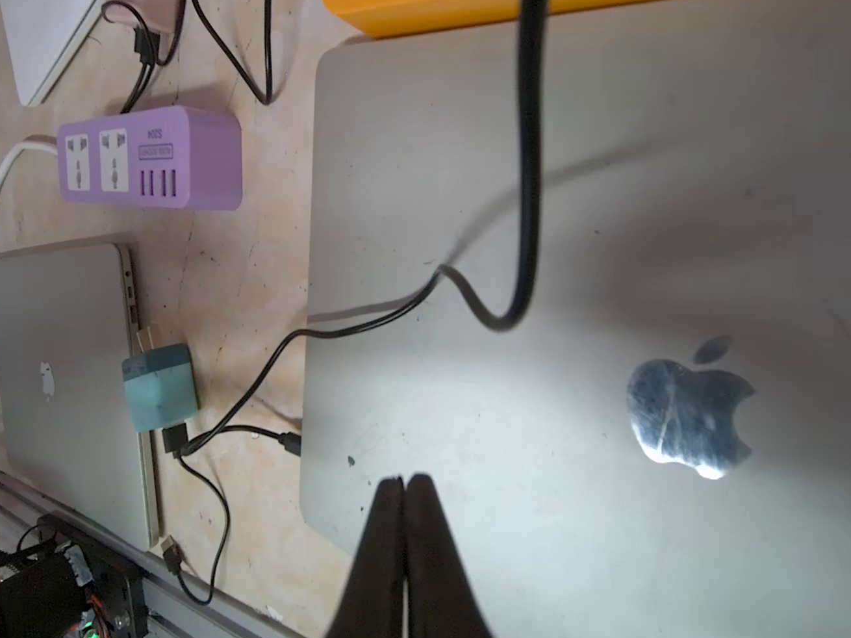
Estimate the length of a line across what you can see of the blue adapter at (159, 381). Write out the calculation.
Actual size ~ 6.5 cm
Endpoints: (150, 329), (167, 427)
Size in the image = sqrt((167 - 150)**2 + (427 - 329)**2) = 99 px
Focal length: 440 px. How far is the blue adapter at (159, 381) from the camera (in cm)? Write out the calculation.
Distance = focal length * actual size / size in the image = 440 * 6.5 / 99 = 28.9 cm
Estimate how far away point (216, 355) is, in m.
0.273
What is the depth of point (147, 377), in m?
0.269
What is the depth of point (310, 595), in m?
0.240
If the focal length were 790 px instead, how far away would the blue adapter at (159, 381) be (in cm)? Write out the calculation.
Distance = focal length * actual size / size in the image = 790 * 6.5 / 99 = 51.9 cm
